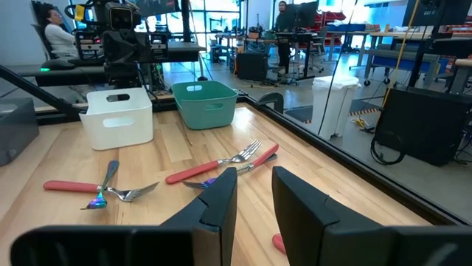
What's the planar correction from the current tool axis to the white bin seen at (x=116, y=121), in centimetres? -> It's 24.6 centimetres to the left and 8.7 centimetres down in the gripper's frame.
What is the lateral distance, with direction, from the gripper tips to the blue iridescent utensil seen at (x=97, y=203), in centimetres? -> It's 19.6 centimetres to the left.
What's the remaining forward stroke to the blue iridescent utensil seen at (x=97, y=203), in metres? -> About 0.171 metres along the axis.
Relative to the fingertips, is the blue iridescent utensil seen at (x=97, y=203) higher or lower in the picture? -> In the picture, the blue iridescent utensil seen at (x=97, y=203) appears lower than the fingertips.
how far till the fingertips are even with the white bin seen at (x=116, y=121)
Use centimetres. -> It's 35.8 centimetres.
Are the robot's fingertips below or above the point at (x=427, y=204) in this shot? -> The robot's fingertips appear above the point at (x=427, y=204) in the shot.
